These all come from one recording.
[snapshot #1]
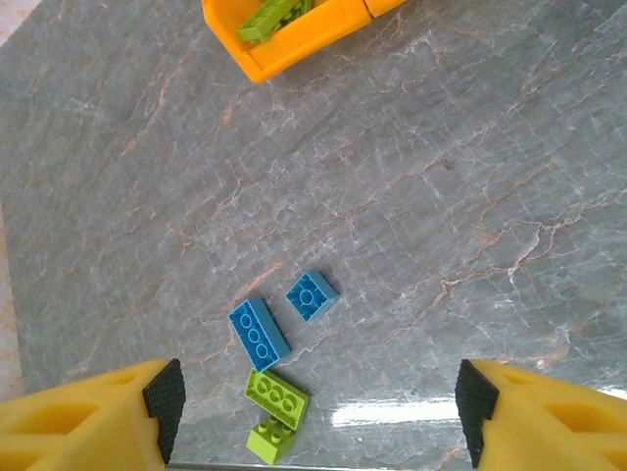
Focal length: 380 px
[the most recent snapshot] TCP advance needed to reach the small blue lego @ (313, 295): 203 mm
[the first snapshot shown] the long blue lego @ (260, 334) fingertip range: 277 mm
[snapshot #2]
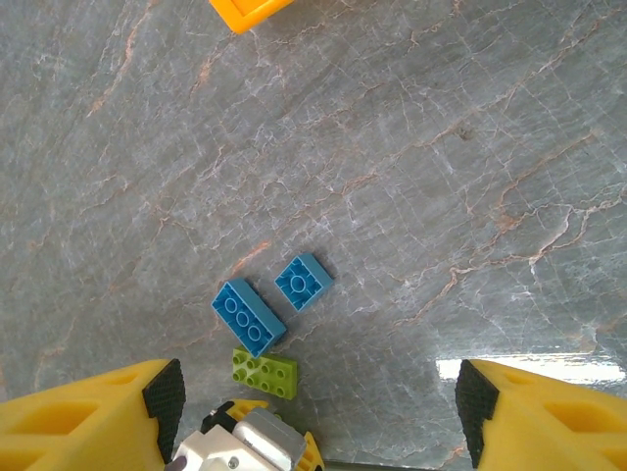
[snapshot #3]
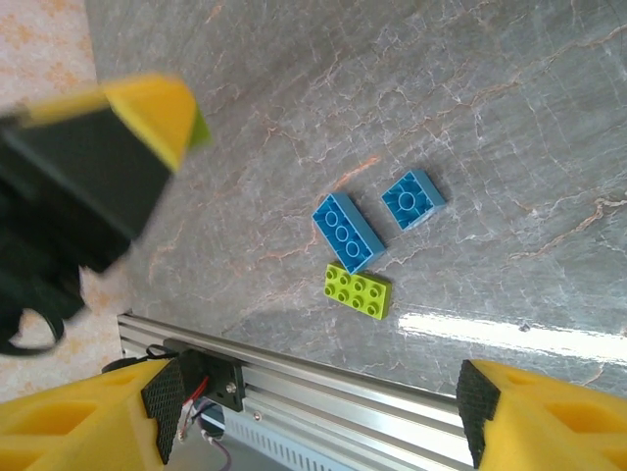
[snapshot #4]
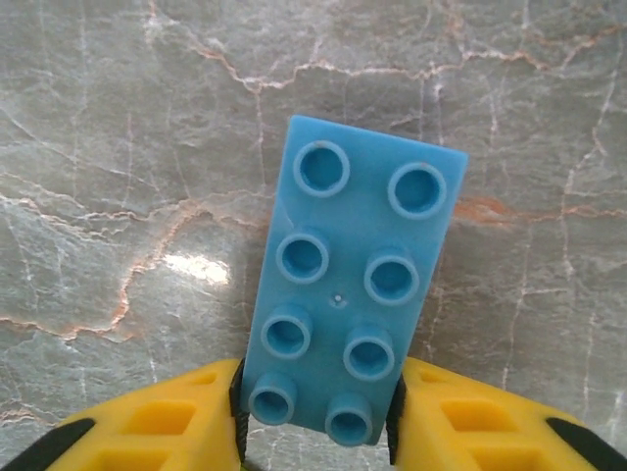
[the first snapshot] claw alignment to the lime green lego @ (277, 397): left: 39 mm, down: 229 mm
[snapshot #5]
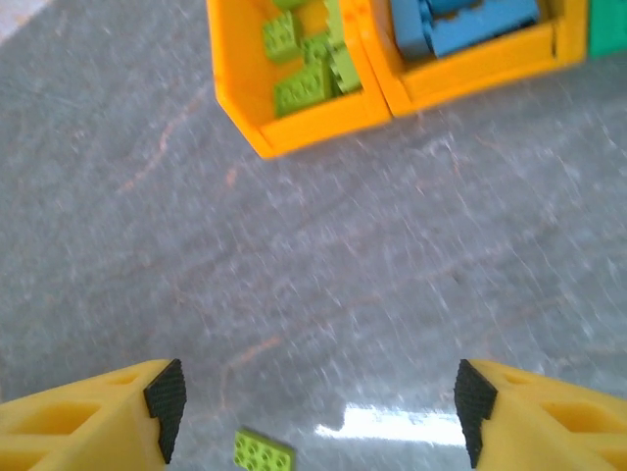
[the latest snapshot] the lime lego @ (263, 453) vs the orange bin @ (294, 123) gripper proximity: the orange bin
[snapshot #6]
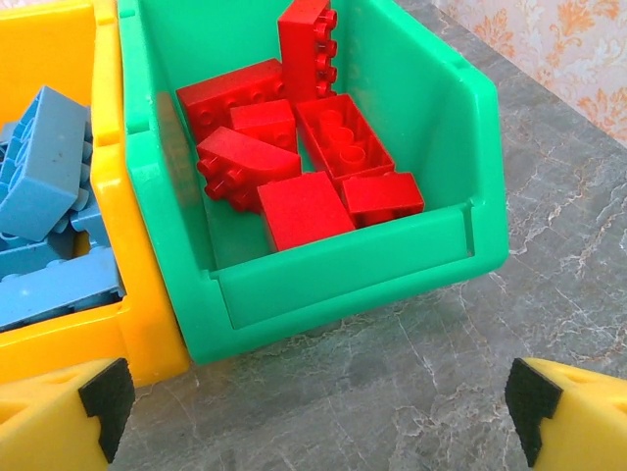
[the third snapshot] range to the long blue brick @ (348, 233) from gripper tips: 227 mm
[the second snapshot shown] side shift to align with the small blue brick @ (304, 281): left: 11 mm
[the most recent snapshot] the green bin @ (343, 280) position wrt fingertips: right: 8 mm, up: 0 mm, forward: 43 mm
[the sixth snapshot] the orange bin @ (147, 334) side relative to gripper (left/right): left
